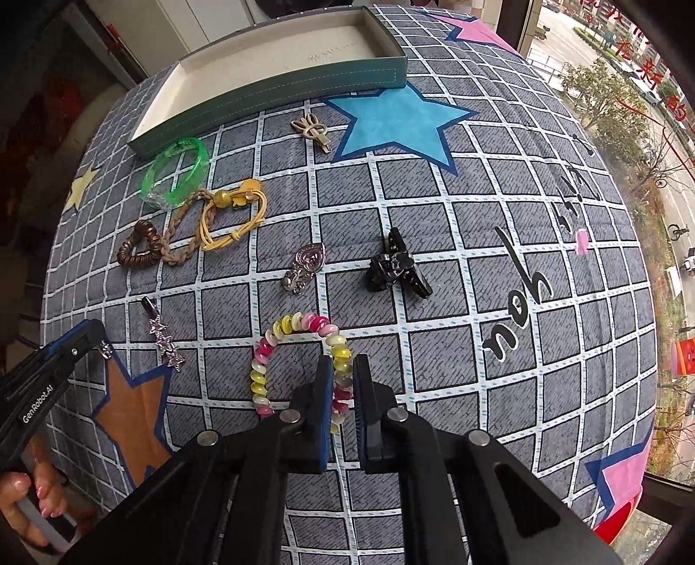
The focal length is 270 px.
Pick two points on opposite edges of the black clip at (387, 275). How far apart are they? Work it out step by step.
Physical size: about 3.1 cm
Edges: (367, 287), (414, 260)
Size in pixels = sqrt((414 - 367)^2 + (287 - 260)^2) = 54 px
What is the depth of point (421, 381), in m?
0.138
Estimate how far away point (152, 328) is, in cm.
15.8
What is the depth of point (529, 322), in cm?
13.6
